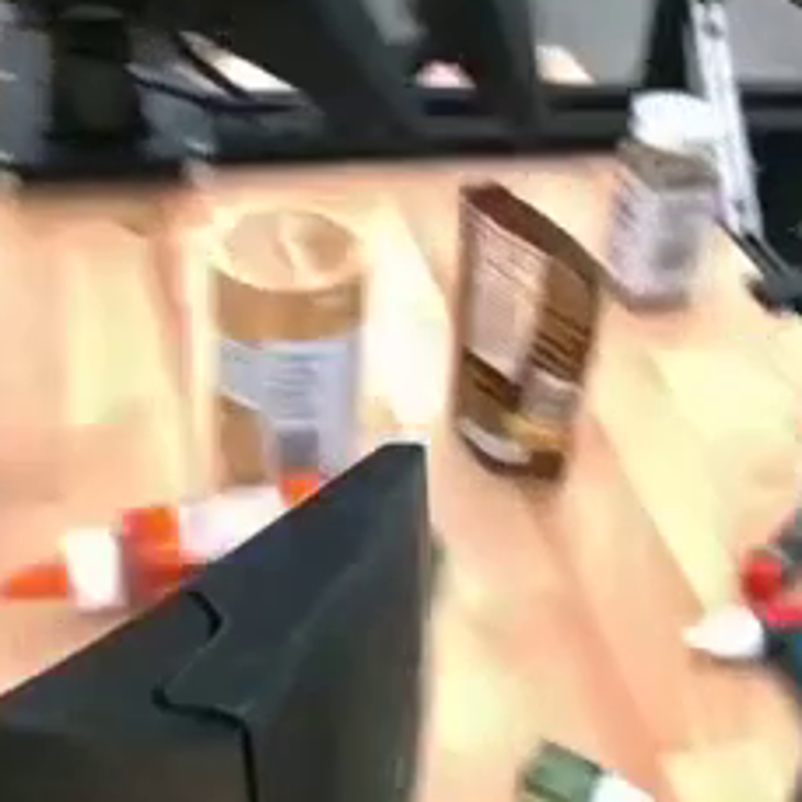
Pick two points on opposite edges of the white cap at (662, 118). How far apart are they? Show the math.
True span ≈ 4.6 cm
Edge pixels: (630, 114), (720, 127)
Span in the image = √((720 − 630)² + (127 − 114)²) = 91 px
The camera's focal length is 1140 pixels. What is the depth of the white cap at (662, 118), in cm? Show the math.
Distance from the camera = focal length × true span / span in the image = 1140 × 4.6 / 91 = 57.6 cm
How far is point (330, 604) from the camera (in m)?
0.07
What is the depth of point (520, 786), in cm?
37.2
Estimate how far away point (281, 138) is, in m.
0.69
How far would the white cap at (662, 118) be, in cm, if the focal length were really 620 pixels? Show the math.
Distance from the camera = focal length × true span / span in the image = 620 × 4.6 / 91 = 31.3 cm
